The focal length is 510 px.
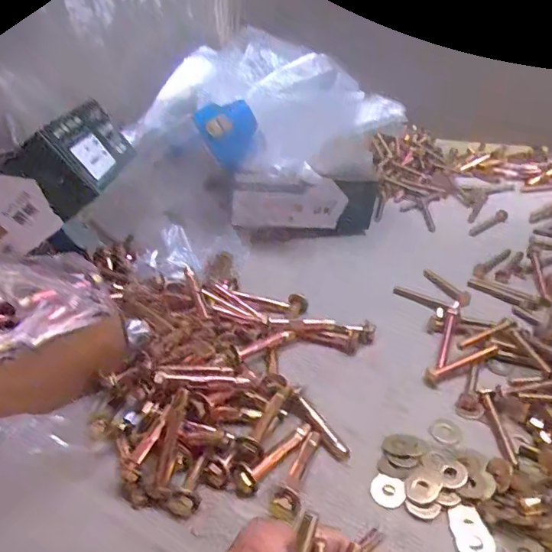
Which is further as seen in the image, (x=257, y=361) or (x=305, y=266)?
(x=305, y=266)

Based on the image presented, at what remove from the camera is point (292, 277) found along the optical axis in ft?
1.717

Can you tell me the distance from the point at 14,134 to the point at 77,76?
0.493ft

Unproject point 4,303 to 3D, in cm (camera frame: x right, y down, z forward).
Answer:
(-19.1, 2.0, 35.7)

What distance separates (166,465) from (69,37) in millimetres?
512

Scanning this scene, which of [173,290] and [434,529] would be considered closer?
[434,529]

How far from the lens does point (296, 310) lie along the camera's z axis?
463 millimetres

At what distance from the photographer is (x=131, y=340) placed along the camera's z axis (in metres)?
0.403

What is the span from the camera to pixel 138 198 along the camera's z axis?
0.609m

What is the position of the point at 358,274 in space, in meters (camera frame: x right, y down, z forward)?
(0.088, -0.002, 0.543)

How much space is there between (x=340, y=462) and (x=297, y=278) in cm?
22.2

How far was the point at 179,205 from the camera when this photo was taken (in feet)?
1.963

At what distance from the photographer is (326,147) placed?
0.527m

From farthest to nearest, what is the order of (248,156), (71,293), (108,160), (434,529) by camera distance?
(248,156), (108,160), (71,293), (434,529)

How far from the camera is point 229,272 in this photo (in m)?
0.506

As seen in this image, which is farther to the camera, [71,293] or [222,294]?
[222,294]

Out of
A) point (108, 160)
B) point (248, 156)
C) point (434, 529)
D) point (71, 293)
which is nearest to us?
point (434, 529)

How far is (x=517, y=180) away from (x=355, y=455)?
1.623 feet

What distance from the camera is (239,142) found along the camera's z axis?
1.660 ft

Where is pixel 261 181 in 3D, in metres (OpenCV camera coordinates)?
(-0.015, -0.097, 0.522)

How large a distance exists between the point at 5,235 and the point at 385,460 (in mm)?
332

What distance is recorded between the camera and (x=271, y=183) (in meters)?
0.516

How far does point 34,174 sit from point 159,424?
20.0cm
